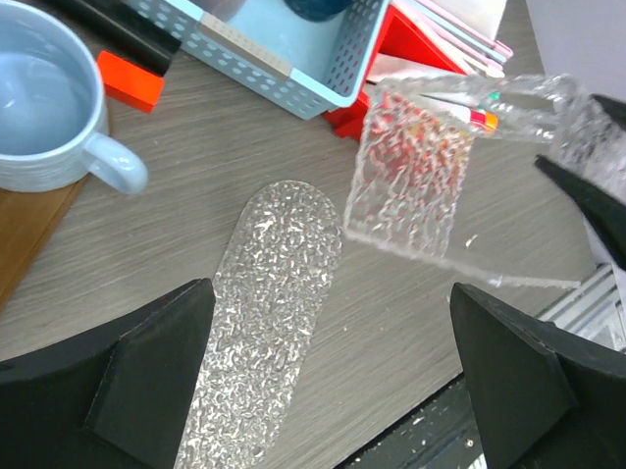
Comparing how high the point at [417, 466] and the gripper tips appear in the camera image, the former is lower.
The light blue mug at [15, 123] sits 0.290 m from the gripper's fingertips.
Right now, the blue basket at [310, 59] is 0.376 m from the gripper tips.
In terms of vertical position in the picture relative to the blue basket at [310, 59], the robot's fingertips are further down.
